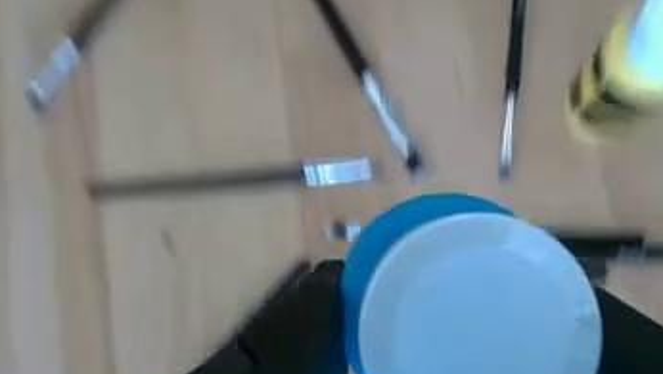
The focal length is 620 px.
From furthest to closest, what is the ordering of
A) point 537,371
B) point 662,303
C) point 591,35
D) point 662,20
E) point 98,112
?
point 98,112
point 591,35
point 662,303
point 662,20
point 537,371

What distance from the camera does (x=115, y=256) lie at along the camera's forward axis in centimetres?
30.3

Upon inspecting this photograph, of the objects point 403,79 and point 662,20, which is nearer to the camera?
point 662,20

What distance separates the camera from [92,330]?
29.8 cm

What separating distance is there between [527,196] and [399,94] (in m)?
0.077

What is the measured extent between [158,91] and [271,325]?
25.6cm

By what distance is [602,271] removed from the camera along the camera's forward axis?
269 mm

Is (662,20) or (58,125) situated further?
(58,125)

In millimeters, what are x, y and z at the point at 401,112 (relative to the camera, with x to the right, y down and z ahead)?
(34, -36, 296)

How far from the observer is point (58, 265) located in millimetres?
306

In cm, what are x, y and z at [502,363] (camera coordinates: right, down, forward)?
(1.7, 1.7, 6.0)

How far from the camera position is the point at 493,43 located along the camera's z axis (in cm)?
29.6

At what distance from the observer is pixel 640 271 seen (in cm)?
26.8

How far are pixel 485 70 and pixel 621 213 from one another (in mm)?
92

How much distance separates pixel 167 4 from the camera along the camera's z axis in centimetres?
32.2

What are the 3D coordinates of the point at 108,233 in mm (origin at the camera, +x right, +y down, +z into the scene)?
(-105, 22, 305)

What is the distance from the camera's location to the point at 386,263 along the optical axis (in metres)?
0.064

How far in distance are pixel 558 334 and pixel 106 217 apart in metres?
0.278

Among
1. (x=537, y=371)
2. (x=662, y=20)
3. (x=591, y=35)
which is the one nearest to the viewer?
(x=537, y=371)

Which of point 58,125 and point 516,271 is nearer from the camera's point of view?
point 516,271

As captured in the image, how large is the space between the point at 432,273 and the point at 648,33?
0.559 feet

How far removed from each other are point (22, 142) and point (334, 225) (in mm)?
161

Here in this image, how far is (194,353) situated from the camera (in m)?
0.290
